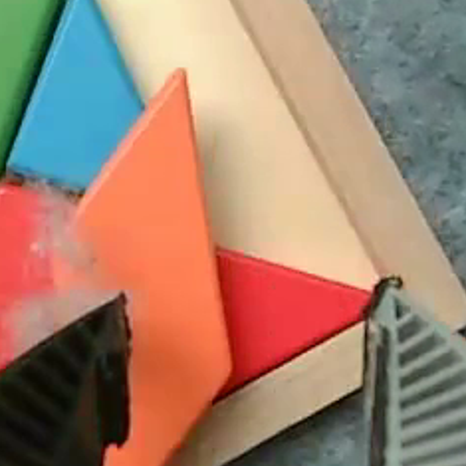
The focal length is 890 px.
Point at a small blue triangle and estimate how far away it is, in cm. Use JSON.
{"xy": [86, 100], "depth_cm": 14.7}
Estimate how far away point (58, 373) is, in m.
0.114
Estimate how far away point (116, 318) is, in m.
0.126
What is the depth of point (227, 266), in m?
0.149
